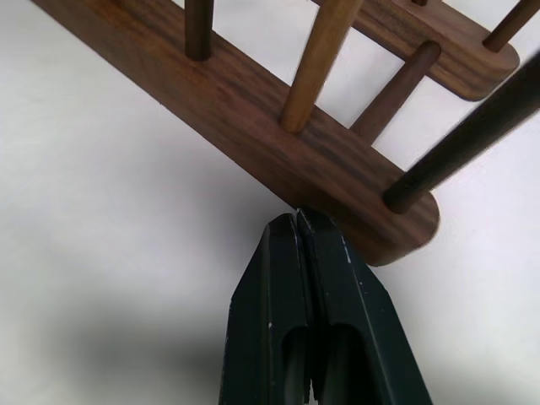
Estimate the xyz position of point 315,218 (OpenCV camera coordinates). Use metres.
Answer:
(0.013, 0.004, 0.086)

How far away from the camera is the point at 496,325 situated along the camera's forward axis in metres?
0.107

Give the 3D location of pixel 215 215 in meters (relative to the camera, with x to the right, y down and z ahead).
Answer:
(-0.016, 0.004, 0.108)

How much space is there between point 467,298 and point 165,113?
12.2 cm

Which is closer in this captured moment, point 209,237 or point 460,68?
point 209,237

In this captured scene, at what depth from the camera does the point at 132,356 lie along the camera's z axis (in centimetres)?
8.8

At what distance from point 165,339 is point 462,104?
17.2cm

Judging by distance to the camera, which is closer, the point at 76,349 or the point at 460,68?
the point at 76,349

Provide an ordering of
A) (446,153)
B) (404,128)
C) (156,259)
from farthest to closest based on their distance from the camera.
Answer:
(404,128), (156,259), (446,153)

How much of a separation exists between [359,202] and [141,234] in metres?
0.066

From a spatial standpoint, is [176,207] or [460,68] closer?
[176,207]

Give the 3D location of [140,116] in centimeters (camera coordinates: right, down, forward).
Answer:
(-4.5, -3.1, 11.9)

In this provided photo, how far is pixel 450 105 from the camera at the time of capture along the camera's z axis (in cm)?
16.5

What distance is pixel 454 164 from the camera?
0.243 ft

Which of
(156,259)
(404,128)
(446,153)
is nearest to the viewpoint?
(446,153)

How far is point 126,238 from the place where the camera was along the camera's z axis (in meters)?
0.100

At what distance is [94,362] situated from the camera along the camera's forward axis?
0.281 feet

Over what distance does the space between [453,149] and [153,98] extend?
10.2 cm

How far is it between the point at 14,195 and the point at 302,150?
0.286 ft

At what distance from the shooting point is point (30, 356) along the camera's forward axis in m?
0.084

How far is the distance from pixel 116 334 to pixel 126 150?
5.8 cm

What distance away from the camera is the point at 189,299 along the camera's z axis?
9.6cm

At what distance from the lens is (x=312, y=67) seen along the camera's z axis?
0.272ft
